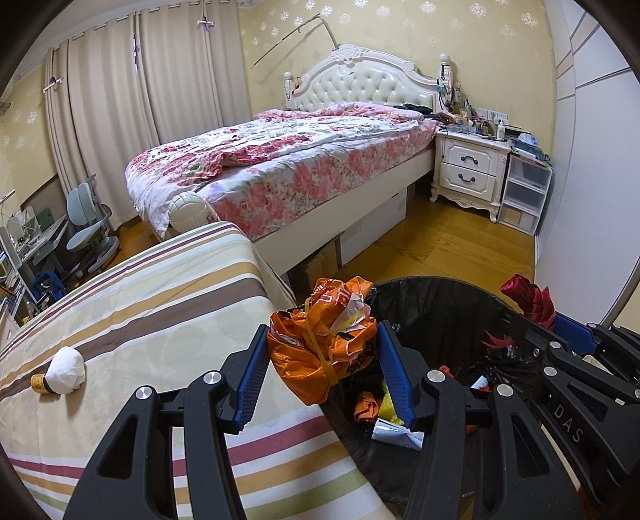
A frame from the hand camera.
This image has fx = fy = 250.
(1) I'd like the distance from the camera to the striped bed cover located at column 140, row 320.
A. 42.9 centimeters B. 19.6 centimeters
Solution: B.
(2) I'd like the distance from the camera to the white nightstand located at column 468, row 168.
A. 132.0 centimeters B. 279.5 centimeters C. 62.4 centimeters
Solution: A.
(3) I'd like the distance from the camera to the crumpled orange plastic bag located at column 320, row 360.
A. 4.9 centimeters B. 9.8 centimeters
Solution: B.
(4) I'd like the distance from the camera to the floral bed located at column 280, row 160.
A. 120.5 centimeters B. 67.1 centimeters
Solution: B.
